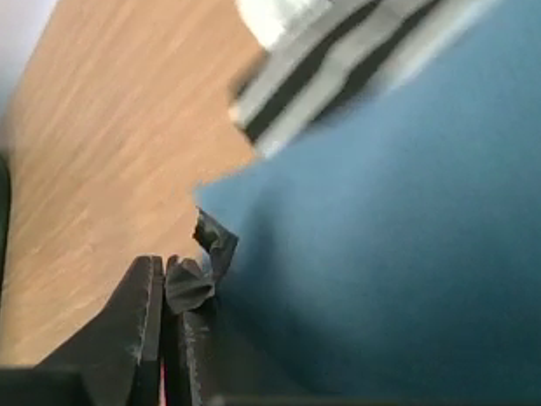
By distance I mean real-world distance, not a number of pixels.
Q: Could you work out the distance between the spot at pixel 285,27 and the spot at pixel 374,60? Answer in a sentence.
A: The distance from the spot at pixel 285,27 to the spot at pixel 374,60 is 2.8 cm.
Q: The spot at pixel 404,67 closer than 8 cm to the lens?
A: No
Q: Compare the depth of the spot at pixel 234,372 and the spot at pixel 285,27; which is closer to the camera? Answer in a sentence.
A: Measured from the camera, the closer of the spot at pixel 234,372 and the spot at pixel 285,27 is the spot at pixel 234,372.
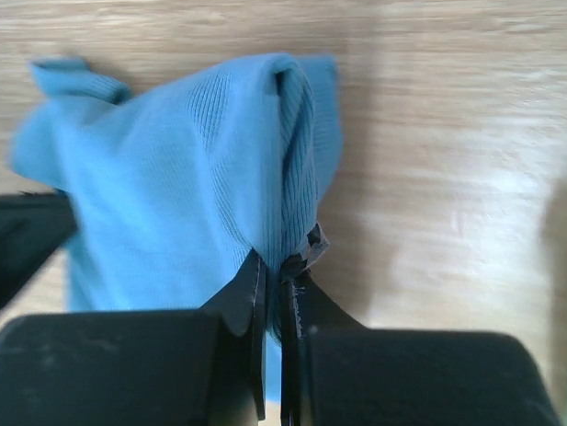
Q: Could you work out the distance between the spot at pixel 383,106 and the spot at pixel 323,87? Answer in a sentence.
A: The distance from the spot at pixel 383,106 to the spot at pixel 323,87 is 3.0 cm.
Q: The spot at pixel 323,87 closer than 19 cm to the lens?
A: Yes
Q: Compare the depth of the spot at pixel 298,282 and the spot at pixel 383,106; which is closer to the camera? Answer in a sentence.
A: Measured from the camera, the closer of the spot at pixel 298,282 and the spot at pixel 383,106 is the spot at pixel 298,282.
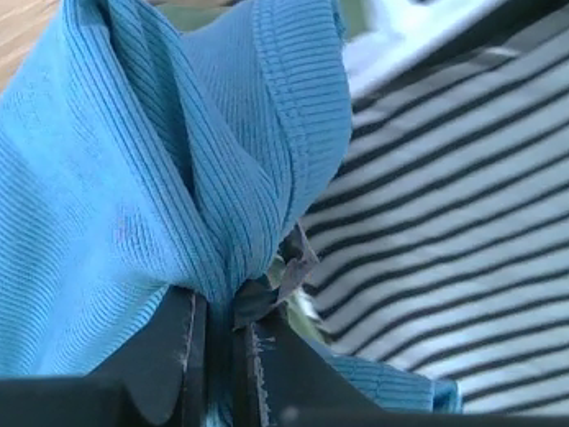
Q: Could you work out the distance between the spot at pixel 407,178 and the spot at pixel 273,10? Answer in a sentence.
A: The distance from the spot at pixel 407,178 to the spot at pixel 273,10 is 10.6 cm.
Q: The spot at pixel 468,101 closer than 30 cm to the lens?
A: Yes
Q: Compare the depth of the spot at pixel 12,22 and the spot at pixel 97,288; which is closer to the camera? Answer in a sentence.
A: Measured from the camera, the closer of the spot at pixel 12,22 and the spot at pixel 97,288 is the spot at pixel 97,288.
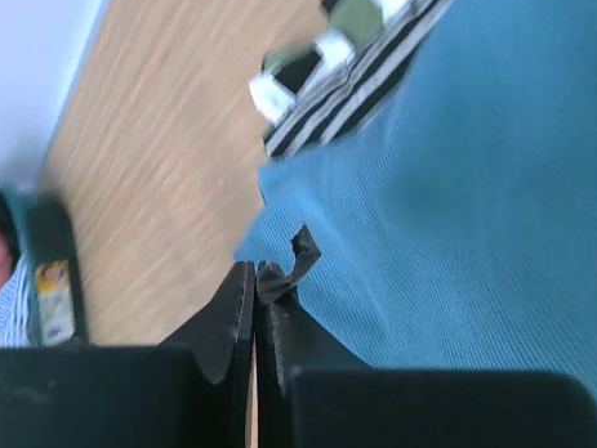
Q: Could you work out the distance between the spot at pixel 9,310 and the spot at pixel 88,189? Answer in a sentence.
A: The distance from the spot at pixel 9,310 to the spot at pixel 88,189 is 25.3 cm.
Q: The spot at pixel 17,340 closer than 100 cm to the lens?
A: Yes
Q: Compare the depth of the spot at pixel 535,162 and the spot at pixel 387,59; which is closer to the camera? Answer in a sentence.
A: Measured from the camera, the closer of the spot at pixel 535,162 and the spot at pixel 387,59 is the spot at pixel 535,162.
